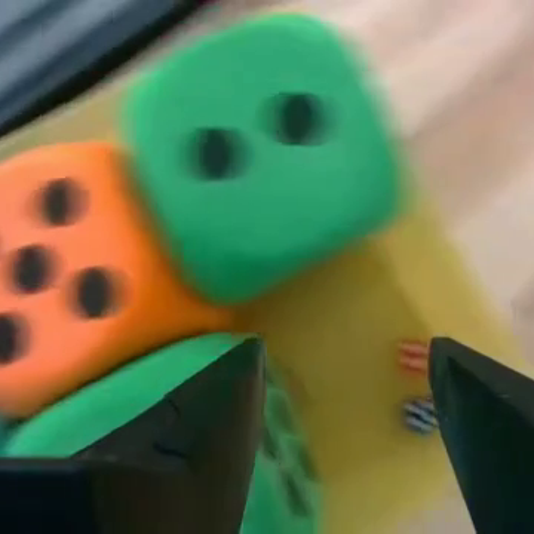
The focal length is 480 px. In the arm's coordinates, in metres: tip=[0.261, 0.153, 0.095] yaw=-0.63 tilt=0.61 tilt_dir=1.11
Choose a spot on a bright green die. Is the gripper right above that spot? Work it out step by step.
Bright green die: at (267, 168)
Going straight down, the gripper lands at: (358, 375)
Error right in the image ≈ -0.025 m
Error up in the image ≈ 0.058 m
Image right, in the arm's axes = (cos(yaw), sin(yaw)) = (cos(-0.63), sin(-0.63)) = (0.808, -0.589)
Image up, in the arm's axes = (-sin(yaw), cos(yaw)) = (0.589, 0.808)
Move = error right * image right + error up * image up = -0.025 * (0.808, -0.589) + 0.058 * (0.589, 0.808) = (0.014, 0.062) m
Target = tip + move = (0.261, 0.153) + (0.014, 0.062) = (0.275, 0.215) m
Distance to move = sqrt(0.014^2 + 0.062^2) = 0.064 m
Lined up (within 0.02 m)? 0.064 >= 0.02, so no
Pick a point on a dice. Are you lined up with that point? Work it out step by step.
Dice: at (57, 295)
Going straight down, the gripper lands at: (358, 375)
Error right in the image ≈ -0.091 m
Error up in the image ≈ 0.021 m
Image right, in the arm's axes = (cos(yaw), sin(yaw)) = (cos(-0.63), sin(-0.63)) = (0.808, -0.589)
Image up, in the arm's axes = (-sin(yaw), cos(yaw)) = (0.589, 0.808)
Move = error right * image right + error up * image up = -0.091 * (0.808, -0.589) + 0.021 * (0.589, 0.808) = (-0.061, 0.071) m
Target = tip + move = (0.261, 0.153) + (-0.061, 0.071) = (0.200, 0.224) m
Distance to move = sqrt((-0.061)^2 + 0.071^2) = 0.094 m
Lined up (within 0.02 m)? 0.094 >= 0.02, so no
